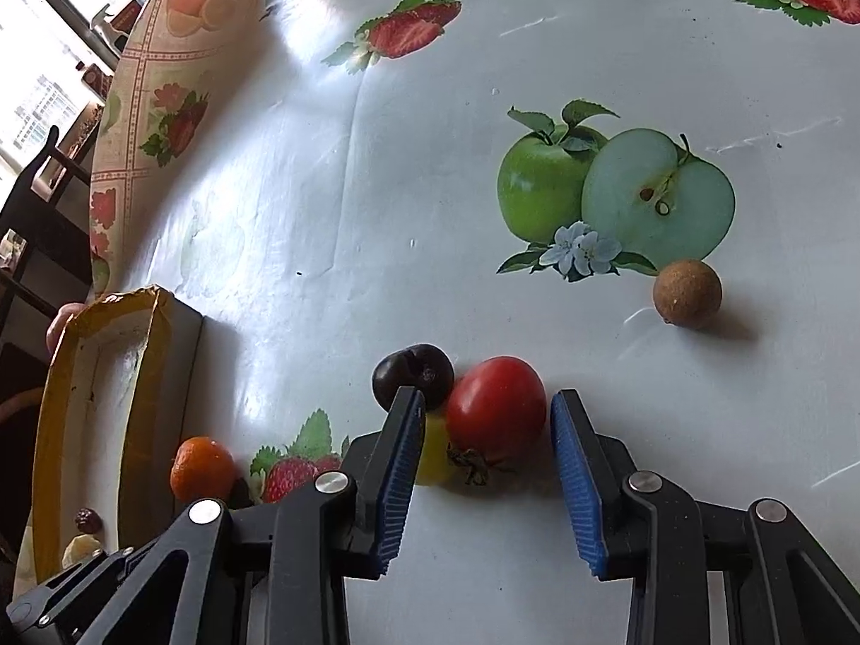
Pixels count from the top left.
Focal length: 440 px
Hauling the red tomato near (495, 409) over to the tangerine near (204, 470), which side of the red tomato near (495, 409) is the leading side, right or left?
left

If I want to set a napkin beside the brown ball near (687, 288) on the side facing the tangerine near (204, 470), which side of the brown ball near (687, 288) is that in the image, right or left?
left

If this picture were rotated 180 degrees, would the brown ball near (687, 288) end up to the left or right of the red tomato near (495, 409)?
left

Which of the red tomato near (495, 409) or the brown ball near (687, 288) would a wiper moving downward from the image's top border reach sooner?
the brown ball

